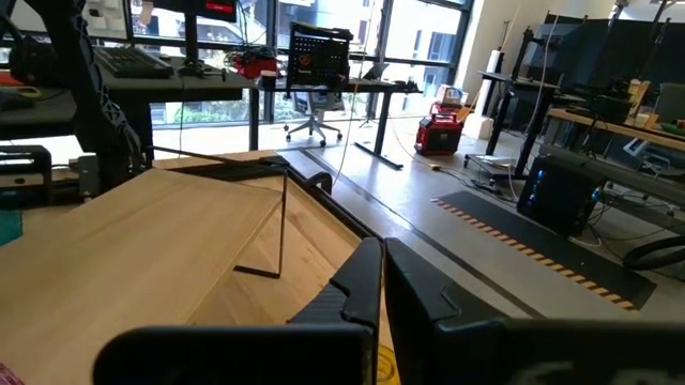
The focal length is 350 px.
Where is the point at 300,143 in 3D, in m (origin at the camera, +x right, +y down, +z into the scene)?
(-0.526, -0.523, 3.740)

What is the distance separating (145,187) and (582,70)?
373.1cm

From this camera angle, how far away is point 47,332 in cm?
23.9

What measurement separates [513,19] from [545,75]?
6.882ft

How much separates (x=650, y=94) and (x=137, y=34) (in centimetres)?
413.4

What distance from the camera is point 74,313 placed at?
0.839ft

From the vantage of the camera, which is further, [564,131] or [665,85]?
[564,131]

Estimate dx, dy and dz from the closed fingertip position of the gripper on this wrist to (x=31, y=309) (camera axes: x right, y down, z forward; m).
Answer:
(-0.246, 0.068, 0.145)

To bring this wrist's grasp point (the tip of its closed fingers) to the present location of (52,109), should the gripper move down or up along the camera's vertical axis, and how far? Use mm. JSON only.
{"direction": "up", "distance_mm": 240}

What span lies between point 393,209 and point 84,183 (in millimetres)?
2199

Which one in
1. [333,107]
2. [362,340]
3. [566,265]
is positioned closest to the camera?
[362,340]

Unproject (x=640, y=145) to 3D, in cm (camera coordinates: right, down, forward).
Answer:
(261.7, -41.8, 309.1)

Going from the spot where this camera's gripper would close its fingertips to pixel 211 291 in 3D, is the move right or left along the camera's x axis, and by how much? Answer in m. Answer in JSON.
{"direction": "left", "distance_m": 0.129}

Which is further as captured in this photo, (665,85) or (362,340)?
(665,85)

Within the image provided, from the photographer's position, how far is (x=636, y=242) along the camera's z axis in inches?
102.27

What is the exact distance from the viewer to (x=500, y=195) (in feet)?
10.427

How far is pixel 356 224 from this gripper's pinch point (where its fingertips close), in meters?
0.585

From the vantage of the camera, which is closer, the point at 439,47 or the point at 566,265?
the point at 566,265

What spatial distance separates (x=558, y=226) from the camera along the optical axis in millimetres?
2678

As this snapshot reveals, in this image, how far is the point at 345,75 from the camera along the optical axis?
8.745 feet

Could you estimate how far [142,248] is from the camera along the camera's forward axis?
0.334m

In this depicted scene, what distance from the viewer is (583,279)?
2.140 meters

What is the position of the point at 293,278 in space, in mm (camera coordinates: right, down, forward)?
(-87, 135, 544)

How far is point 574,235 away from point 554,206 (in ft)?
0.852

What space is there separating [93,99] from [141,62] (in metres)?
0.618

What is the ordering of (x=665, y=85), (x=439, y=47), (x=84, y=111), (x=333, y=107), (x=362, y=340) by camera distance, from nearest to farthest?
(x=362, y=340), (x=84, y=111), (x=665, y=85), (x=333, y=107), (x=439, y=47)

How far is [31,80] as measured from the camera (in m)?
1.049
